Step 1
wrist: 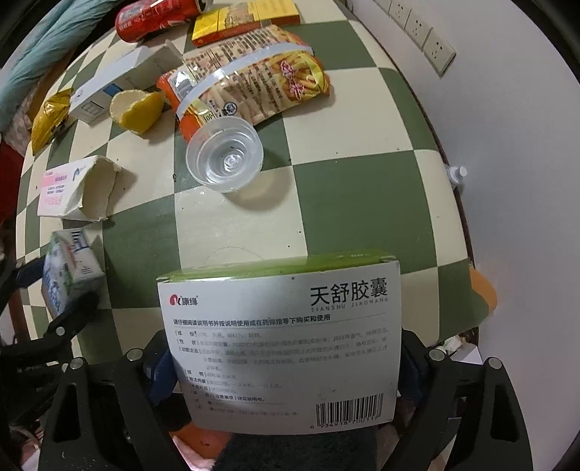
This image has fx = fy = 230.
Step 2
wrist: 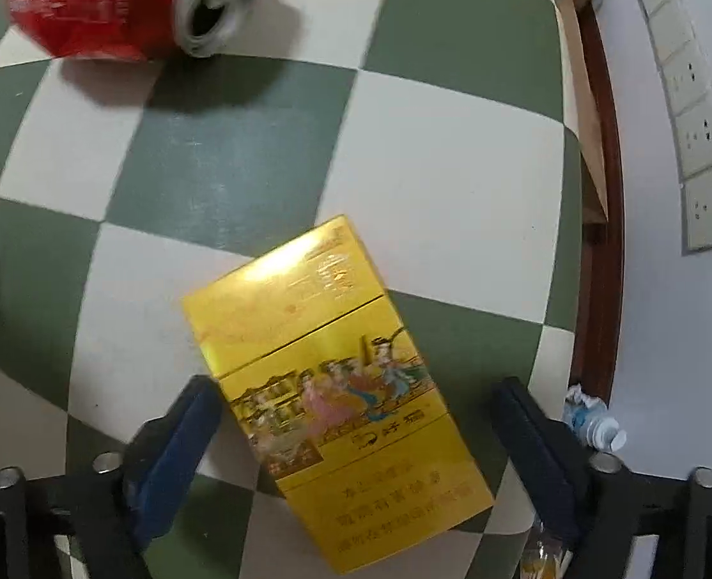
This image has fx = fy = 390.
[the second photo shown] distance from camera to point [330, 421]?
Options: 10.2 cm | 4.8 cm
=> 10.2 cm
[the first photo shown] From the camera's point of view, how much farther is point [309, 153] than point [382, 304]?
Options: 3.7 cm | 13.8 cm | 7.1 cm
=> 7.1 cm
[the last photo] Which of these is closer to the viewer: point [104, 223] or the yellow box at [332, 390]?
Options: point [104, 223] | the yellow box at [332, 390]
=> the yellow box at [332, 390]
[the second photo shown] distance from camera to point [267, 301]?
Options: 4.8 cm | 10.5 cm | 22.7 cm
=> 10.5 cm
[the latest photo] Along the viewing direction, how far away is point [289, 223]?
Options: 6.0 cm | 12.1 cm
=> 12.1 cm
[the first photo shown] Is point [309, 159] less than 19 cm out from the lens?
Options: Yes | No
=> Yes
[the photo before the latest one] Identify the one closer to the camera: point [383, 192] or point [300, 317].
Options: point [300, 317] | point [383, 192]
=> point [300, 317]
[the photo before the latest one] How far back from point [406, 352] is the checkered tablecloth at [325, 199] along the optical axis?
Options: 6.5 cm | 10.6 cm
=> 6.5 cm
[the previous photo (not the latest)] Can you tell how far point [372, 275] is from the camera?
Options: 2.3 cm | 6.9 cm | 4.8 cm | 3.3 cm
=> 6.9 cm
